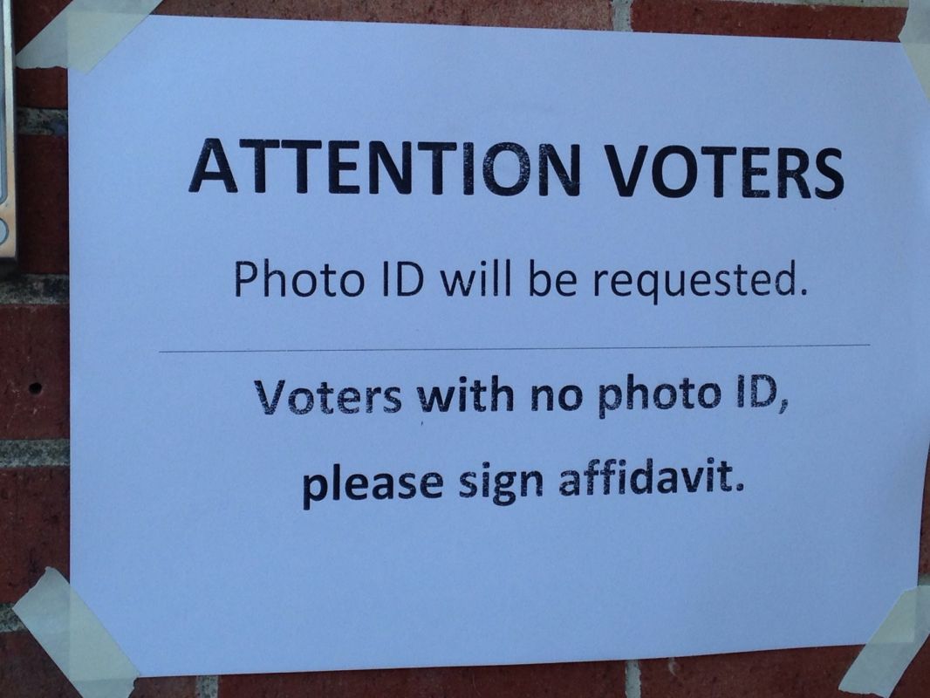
Work out how far the red brick seen at [43, 204] is from the camera's viewpoint. Use cm.
=> 51.6cm
Determine whether the spot at [535, 568] is located at a distance greater than 83cm from the camera. True or false?
=> false
Please determine how far apart the red brick seen at [43, 204] and the spot at [535, 568] are. Use cm.
=> 26.0cm
The spot at [362, 1] to the spot at [266, 509], how far (cm)?
=> 22.0cm
More than 77cm between the camera and the spot at [266, 509]? True or false?
=> false
